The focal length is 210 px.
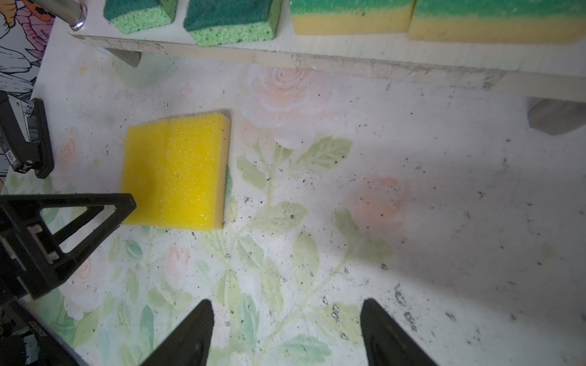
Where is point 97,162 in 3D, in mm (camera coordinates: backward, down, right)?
(-306, -45, -284)

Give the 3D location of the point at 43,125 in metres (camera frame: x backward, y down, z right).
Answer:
(-0.363, -0.114, -0.432)

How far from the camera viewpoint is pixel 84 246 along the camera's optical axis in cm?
16.4

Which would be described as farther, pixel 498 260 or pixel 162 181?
pixel 162 181

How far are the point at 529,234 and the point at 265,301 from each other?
205mm

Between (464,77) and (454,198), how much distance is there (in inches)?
3.22

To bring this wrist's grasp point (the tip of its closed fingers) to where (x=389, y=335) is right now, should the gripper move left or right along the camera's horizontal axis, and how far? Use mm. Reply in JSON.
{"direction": "right", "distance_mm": 36}

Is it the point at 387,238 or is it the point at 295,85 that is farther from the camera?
the point at 295,85

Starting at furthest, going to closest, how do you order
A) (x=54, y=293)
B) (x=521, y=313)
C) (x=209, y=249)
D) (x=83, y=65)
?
(x=83, y=65) → (x=54, y=293) → (x=209, y=249) → (x=521, y=313)

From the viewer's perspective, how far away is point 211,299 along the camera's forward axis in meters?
0.214

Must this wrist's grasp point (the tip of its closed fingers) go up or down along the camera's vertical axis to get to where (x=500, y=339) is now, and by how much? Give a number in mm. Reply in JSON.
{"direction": "down", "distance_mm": 40}

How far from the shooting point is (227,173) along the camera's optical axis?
22.6cm

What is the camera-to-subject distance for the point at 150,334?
0.235 m

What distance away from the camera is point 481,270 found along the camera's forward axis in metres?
0.144

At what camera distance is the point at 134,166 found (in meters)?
0.247

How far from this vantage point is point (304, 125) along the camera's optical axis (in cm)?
20.2

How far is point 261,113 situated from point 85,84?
0.344m

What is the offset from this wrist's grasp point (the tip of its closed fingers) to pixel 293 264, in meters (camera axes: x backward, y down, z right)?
(-0.095, 0.011, 0.006)

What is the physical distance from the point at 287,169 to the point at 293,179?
12mm

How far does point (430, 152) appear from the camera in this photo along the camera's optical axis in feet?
0.535

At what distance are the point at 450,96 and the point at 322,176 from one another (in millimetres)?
116

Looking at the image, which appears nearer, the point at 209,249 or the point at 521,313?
the point at 521,313

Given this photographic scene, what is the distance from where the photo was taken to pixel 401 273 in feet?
0.525

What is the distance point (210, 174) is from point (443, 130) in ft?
0.683

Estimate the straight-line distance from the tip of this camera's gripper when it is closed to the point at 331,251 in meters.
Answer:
0.094

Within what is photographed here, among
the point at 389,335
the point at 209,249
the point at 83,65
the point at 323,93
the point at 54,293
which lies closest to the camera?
the point at 389,335

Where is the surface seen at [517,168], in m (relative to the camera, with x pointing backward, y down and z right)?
(-0.144, -0.017, 0.162)
